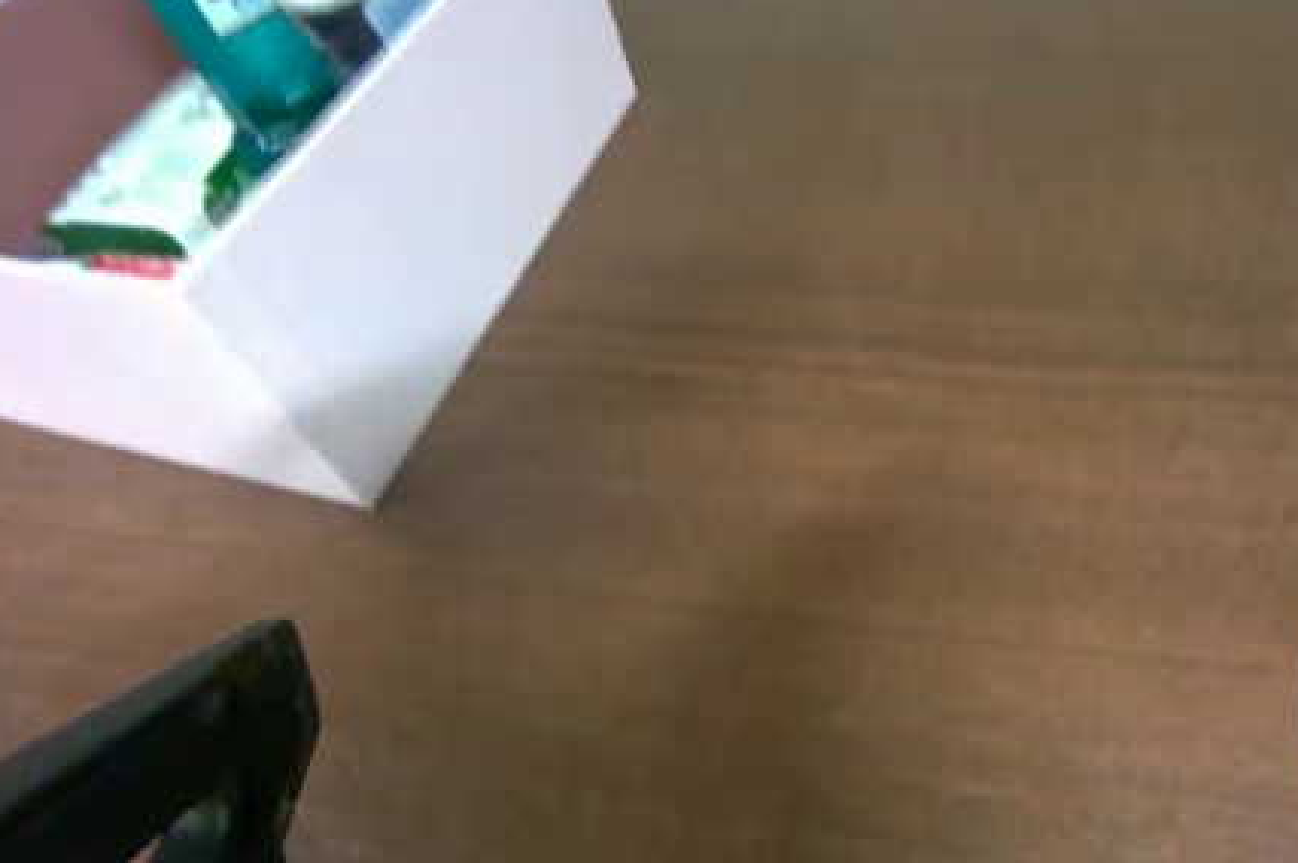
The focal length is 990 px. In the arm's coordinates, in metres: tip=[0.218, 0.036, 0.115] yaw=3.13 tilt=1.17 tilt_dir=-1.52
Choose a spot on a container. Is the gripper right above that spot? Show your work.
Container: pixel (259, 372)
Spot straight below the gripper: below the image
Offset right in the image ~ -0.134 m
Offset up in the image ~ 0.103 m
Image right, in the arm's axes = (cos(yaw), sin(yaw)) = (cos(3.13), sin(3.13)) = (-1.000, 0.012)
Image up, in the arm's axes = (-sin(yaw), cos(yaw)) = (-0.012, -1.000)
Move = offset right * image right + offset up * image up = -0.134 * (-1.000, 0.012) + 0.103 * (-0.012, -1.000) = (0.133, -0.105) m
Target = tip + move = (0.218, 0.036) + (0.133, -0.105) = (0.351, -0.069) m
Distance to move = sqrt(0.133**2 + (-0.105)**2) = 0.169 m
Lined up (within 0.02 m)? 0.169 >= 0.02, so no
